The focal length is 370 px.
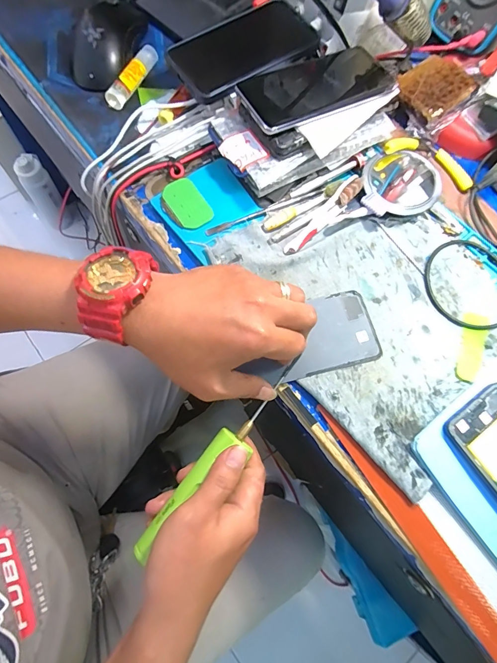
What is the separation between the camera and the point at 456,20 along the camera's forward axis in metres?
0.445

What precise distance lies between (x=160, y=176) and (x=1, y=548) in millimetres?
368

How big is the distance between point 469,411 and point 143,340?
0.276m

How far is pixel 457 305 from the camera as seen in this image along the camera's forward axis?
36.5 centimetres

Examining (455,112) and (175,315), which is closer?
(175,315)

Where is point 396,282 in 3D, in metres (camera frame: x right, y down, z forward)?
(0.149, -0.049, 0.370)

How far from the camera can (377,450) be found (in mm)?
309

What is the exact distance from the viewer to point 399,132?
0.417 m

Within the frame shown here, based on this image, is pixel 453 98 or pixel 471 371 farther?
pixel 453 98

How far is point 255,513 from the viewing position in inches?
11.20

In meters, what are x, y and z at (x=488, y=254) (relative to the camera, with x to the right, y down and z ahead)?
(0.249, -0.080, 0.381)

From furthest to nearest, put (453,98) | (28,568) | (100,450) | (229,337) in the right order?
(100,450), (453,98), (28,568), (229,337)

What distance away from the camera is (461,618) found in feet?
0.991

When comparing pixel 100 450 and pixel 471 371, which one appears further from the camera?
pixel 100 450

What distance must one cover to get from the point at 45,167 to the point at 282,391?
113.3cm

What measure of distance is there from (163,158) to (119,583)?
484mm

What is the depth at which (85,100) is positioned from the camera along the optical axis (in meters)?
0.422

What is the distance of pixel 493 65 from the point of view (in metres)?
0.404

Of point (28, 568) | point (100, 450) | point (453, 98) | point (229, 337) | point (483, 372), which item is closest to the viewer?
point (229, 337)

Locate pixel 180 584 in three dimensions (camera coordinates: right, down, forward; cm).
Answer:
(-4.6, 16.9, 24.6)

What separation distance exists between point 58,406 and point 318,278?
0.374 m

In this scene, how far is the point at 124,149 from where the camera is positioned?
39.2 centimetres

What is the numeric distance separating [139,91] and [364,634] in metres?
1.370
